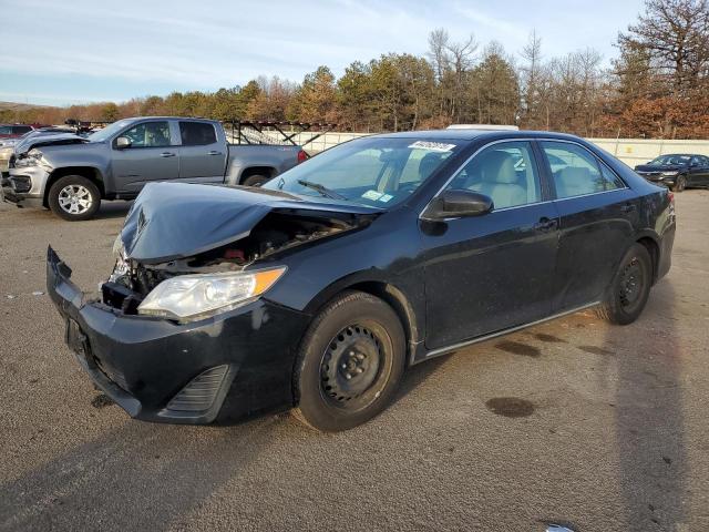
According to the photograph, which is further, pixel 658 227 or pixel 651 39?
pixel 651 39

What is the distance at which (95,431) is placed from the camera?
301 cm

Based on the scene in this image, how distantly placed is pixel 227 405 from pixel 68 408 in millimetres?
1203

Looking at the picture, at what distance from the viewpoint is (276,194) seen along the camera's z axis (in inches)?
143

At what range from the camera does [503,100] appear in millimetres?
56031

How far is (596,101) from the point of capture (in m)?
49.9

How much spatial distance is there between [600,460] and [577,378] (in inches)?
41.7

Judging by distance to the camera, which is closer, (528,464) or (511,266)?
(528,464)

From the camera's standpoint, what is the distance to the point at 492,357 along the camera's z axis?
4.16 meters

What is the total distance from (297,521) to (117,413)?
4.51 ft

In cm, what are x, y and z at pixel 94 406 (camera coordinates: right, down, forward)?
(-148, 80, 328)

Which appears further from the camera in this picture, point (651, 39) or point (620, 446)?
point (651, 39)

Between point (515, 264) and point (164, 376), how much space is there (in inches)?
88.7

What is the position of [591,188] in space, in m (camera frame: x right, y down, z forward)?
(1.81, -0.59, 4.41)

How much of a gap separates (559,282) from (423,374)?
1172mm

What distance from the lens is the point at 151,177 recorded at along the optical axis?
406 inches

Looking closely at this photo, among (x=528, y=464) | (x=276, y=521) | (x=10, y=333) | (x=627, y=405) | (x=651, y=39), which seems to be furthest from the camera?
(x=651, y=39)

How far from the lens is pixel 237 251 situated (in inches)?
120

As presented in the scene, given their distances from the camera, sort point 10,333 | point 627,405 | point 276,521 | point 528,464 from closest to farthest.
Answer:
point 276,521
point 528,464
point 627,405
point 10,333

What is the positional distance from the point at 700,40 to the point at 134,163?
45952mm

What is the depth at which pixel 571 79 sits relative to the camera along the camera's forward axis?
54094 millimetres

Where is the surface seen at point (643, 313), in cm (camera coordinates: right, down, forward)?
(272, 44, 543)

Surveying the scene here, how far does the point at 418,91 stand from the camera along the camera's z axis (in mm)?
62031
